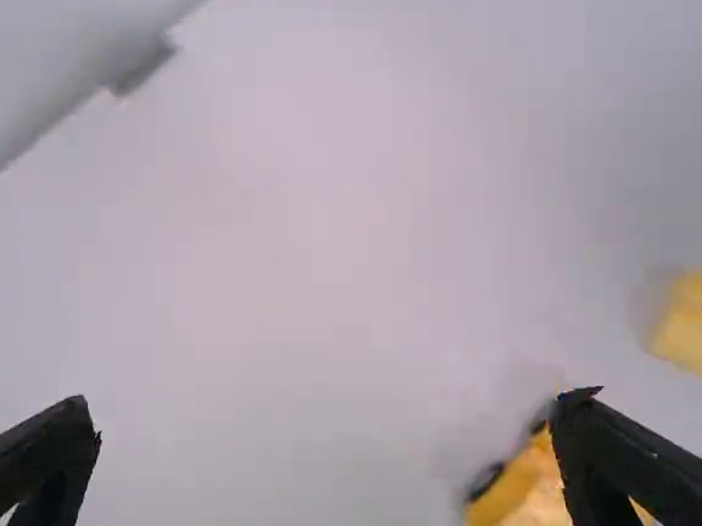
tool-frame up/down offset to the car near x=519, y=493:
down by 5.0 inches
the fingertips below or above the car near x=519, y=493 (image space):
above
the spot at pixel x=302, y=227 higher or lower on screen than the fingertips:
higher
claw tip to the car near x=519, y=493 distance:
6.9 inches
